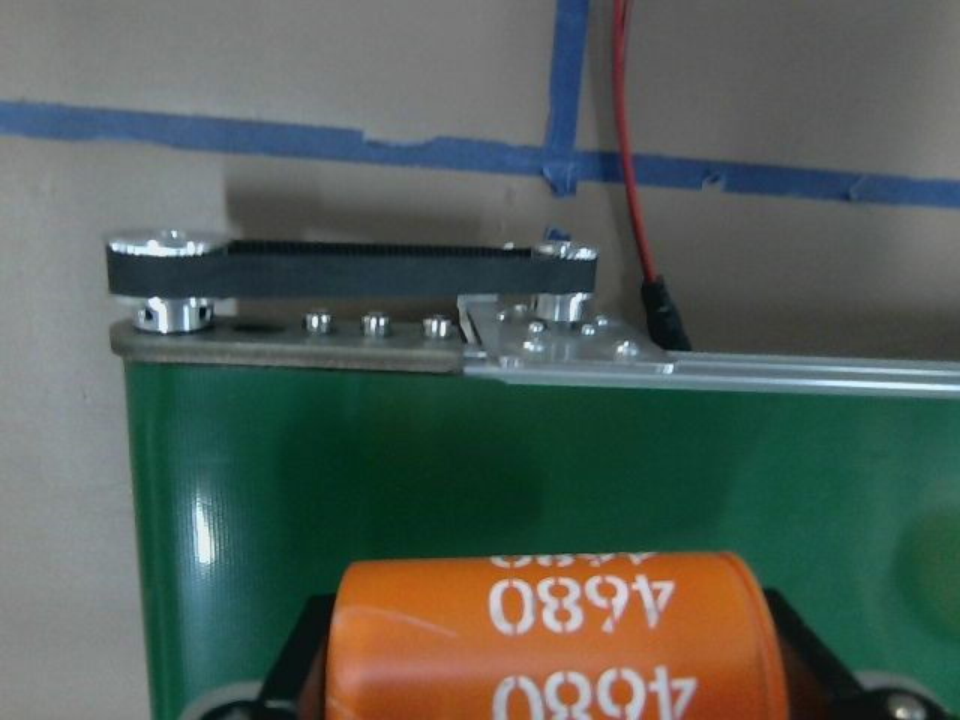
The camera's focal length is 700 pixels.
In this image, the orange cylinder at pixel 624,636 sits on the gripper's right.
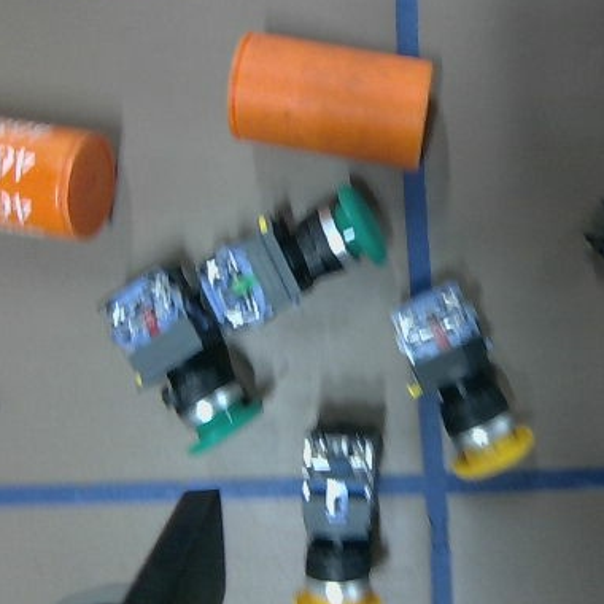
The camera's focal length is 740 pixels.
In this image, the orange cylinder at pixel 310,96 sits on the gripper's left.
